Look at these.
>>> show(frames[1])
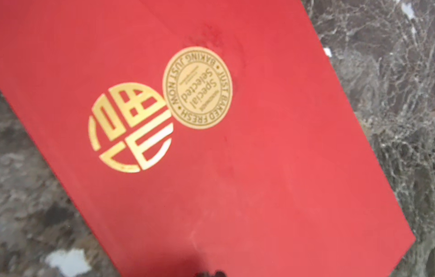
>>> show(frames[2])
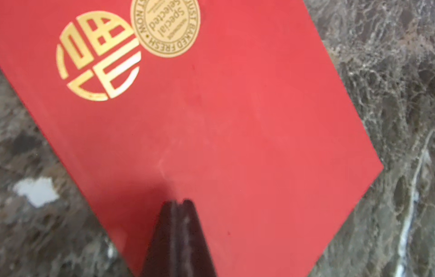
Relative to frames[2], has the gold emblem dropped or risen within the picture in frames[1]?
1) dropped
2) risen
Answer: 1
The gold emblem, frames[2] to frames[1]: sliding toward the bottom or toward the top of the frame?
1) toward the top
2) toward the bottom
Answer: 2
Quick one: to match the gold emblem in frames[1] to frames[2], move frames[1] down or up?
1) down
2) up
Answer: 2
